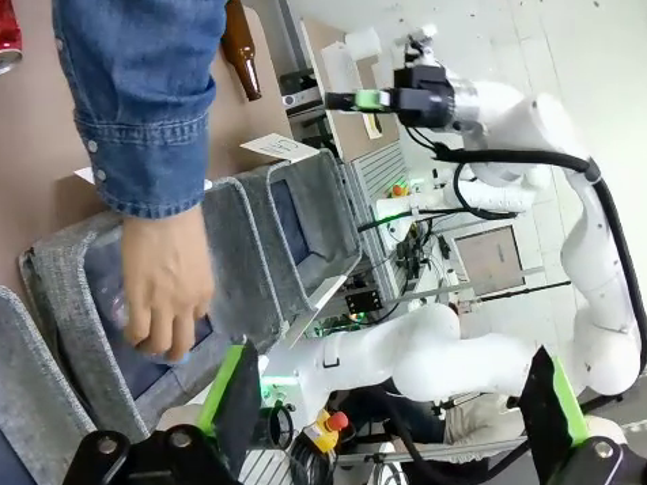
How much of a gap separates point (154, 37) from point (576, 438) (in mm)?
298

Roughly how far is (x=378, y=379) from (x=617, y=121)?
3.002m

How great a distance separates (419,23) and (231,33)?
106.14 inches

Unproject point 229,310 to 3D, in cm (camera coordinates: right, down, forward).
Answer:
(-12.9, 9.2, 66.0)

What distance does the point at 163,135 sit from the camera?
1.041 feet

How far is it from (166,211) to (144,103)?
0.292 ft

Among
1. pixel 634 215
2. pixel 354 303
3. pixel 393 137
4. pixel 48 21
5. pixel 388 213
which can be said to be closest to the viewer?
pixel 48 21

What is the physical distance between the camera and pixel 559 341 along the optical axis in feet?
10.970

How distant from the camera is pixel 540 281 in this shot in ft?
10.850

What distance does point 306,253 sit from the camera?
3.137 feet

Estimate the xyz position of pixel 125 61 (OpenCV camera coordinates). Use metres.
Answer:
(-0.125, -0.112, 0.278)

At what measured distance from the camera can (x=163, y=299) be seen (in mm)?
392

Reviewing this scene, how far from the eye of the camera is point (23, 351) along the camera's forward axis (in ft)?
1.060

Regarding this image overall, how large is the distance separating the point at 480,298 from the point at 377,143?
1.224 m

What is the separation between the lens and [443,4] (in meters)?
3.025

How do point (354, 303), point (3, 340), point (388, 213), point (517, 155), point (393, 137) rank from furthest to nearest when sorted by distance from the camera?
point (393, 137)
point (354, 303)
point (388, 213)
point (517, 155)
point (3, 340)

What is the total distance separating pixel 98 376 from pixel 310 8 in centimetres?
341.1

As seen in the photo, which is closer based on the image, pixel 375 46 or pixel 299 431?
pixel 299 431

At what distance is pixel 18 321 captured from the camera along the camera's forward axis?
0.307 metres

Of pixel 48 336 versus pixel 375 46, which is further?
pixel 375 46

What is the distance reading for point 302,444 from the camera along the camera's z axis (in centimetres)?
103.2

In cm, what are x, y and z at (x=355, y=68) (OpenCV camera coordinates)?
(14.1, -80.8, 219.3)

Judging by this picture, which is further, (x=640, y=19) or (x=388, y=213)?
(x=640, y=19)
